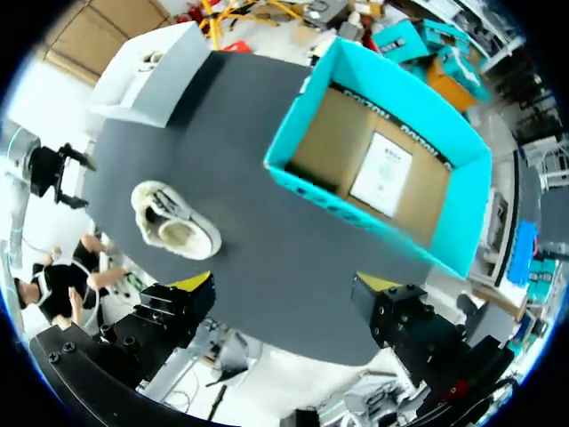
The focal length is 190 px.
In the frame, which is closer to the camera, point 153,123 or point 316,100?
point 316,100

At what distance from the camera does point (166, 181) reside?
38.9 centimetres

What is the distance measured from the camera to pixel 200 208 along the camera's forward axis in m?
0.384

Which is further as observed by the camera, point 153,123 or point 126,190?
point 126,190

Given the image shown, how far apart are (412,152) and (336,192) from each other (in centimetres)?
22.3

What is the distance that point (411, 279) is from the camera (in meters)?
0.364

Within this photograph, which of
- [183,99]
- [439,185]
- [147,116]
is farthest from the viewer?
[183,99]

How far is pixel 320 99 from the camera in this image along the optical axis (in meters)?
0.347

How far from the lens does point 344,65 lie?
0.926ft

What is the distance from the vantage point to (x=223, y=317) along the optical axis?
0.383 meters

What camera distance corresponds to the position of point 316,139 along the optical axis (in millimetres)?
368

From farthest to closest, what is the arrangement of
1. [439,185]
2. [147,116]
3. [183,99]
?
[183,99], [439,185], [147,116]

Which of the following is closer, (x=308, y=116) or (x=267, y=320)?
(x=308, y=116)

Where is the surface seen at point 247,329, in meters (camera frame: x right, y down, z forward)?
(-0.090, 0.284, 0.381)

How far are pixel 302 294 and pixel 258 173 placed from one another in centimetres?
27.2

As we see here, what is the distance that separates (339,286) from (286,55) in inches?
51.37

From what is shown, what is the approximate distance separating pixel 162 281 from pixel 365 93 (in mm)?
666

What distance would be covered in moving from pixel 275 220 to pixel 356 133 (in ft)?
0.840

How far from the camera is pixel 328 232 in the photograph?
1.222ft

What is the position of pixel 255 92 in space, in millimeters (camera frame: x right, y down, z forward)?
(-71, -282, 381)

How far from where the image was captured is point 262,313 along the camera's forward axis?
0.379 m

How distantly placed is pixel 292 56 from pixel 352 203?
1.138 meters

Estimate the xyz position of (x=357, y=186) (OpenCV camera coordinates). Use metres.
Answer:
(0.149, -0.050, 0.367)
